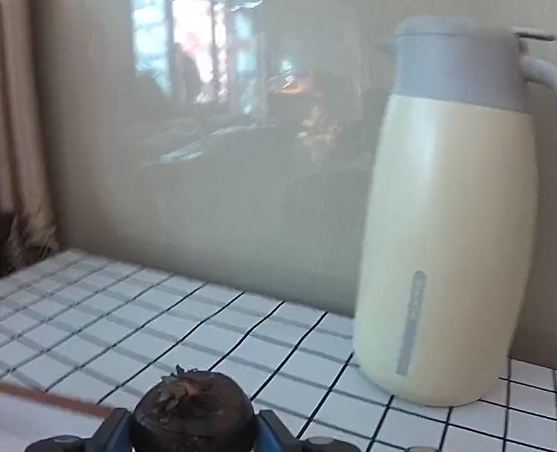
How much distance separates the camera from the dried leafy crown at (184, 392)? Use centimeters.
13.1 centimeters
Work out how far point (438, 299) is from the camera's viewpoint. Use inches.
11.9 inches
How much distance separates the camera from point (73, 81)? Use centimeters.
59.8 centimeters
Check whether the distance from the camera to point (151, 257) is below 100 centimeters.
yes
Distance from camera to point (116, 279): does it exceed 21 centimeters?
yes
